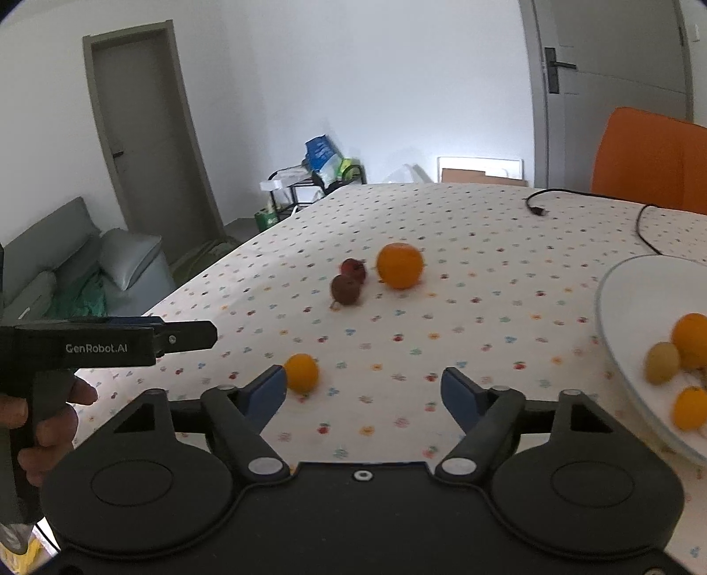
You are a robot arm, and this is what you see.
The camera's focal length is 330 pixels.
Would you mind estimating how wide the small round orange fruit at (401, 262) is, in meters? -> 0.039 m.
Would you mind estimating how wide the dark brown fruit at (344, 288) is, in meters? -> 0.026 m.
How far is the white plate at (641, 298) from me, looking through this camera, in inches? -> 7.3 in.
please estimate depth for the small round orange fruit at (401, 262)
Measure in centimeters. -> 27.1 cm.
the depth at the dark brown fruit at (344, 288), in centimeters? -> 27.1 cm.
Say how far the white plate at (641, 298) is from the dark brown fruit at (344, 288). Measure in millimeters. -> 242 mm.
